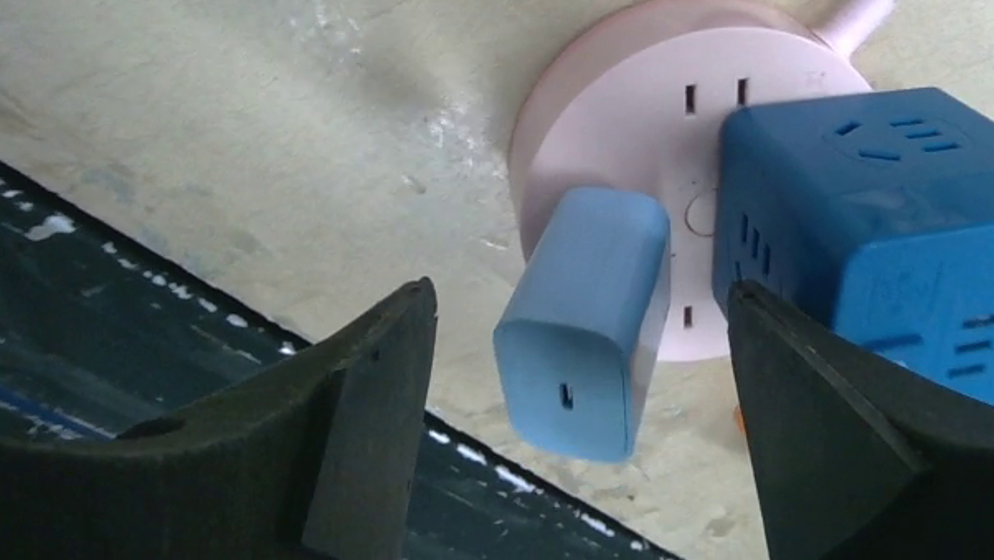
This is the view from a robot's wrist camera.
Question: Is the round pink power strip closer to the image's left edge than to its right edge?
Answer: No.

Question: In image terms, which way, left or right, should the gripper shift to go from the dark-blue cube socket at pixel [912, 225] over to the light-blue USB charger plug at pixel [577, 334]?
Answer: Left.

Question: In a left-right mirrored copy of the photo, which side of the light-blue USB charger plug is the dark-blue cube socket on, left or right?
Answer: Left.

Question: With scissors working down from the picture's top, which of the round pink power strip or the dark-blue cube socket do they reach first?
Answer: The round pink power strip.

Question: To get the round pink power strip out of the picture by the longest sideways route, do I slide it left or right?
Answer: Left.

